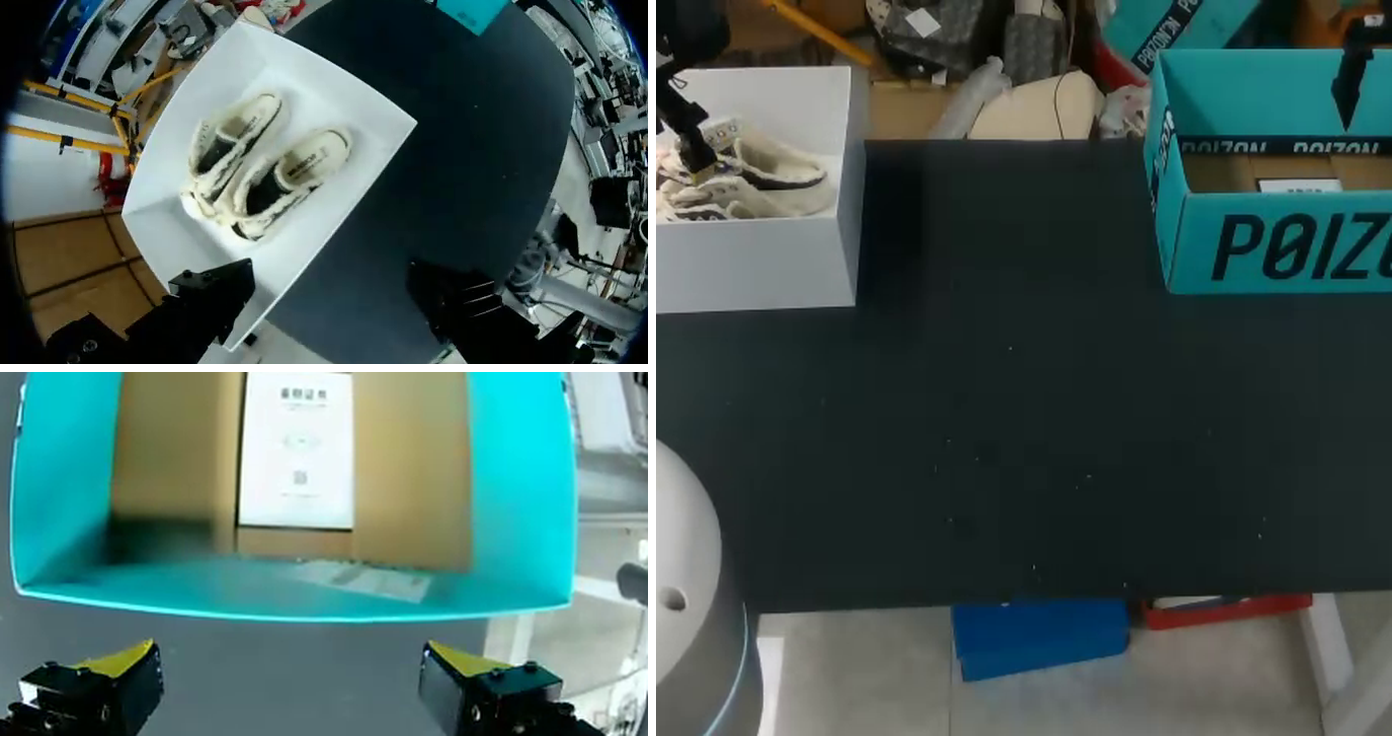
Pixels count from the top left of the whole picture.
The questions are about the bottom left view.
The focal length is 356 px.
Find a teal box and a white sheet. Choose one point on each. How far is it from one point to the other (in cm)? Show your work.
Teal box: at (60, 430), depth ~ 23.6 cm
White sheet: at (295, 448), depth ~ 34.7 cm
Difference across the image ~ 19.3 cm
Depth difference = 34.7 - 23.6 = 11.1 cm
Total distance = sqrt(difference across the image**2 + depth difference**2) = sqrt(19.3**2 + 11.1**2) = 22.3 cm
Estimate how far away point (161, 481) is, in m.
0.34
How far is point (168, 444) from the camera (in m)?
0.34
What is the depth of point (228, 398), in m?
0.34
